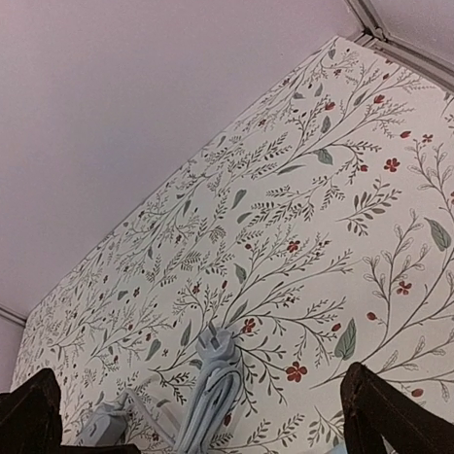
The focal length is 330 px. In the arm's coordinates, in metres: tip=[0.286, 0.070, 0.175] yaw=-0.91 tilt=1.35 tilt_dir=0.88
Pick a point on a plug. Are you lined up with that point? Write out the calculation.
Plug: pixel (215, 346)
Going straight down, the gripper lands at: (375, 422)
Error right in the picture ≈ -0.125 m
Error up in the picture ≈ 0.107 m
Picture right, in the arm's axes = (cos(yaw), sin(yaw)) = (cos(-0.91), sin(-0.91)) = (0.614, -0.790)
Picture up, in the arm's axes = (-sin(yaw), cos(yaw)) = (0.790, 0.614)
Move = error right · picture right + error up · picture up = -0.125 · (0.614, -0.790) + 0.107 · (0.790, 0.614) = (0.008, 0.164) m
New position = tip + move = (0.286, 0.070) + (0.008, 0.164) = (0.294, 0.234) m
Length of the move = √(0.008² + 0.164²) = 0.164 m
Lined up (within 0.02 m)? 0.164 ≥ 0.02, so no
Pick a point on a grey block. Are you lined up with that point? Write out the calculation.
Grey block: pixel (103, 426)
Going straight down, the gripper lands at: (375, 422)
Error right in the picture ≈ -0.301 m
Error up in the picture ≈ 0.048 m
Picture right, in the arm's axes = (cos(yaw), sin(yaw)) = (cos(-0.91), sin(-0.91)) = (0.614, -0.790)
Picture up, in the arm's axes = (-sin(yaw), cos(yaw)) = (0.790, 0.614)
Move = error right · picture right + error up · picture up = -0.301 · (0.614, -0.790) + 0.048 · (0.790, 0.614) = (-0.147, 0.267) m
New position = tip + move = (0.286, 0.070) + (-0.147, 0.267) = (0.139, 0.337) m
Length of the move = √((-0.147)² + 0.267²) = 0.305 m
Lined up (within 0.02 m)? 0.305 ≥ 0.02, so no
